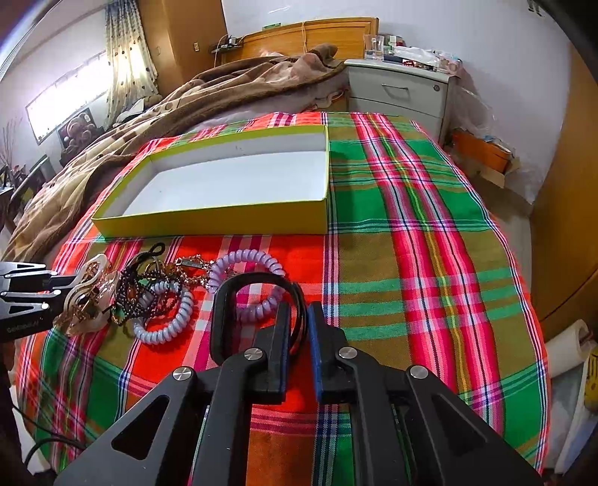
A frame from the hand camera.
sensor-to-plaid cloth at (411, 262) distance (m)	0.15
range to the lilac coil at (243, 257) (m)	0.16
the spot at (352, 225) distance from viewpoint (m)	0.18
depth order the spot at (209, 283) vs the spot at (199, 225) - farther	spot at (199, 225)
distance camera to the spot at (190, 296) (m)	0.15
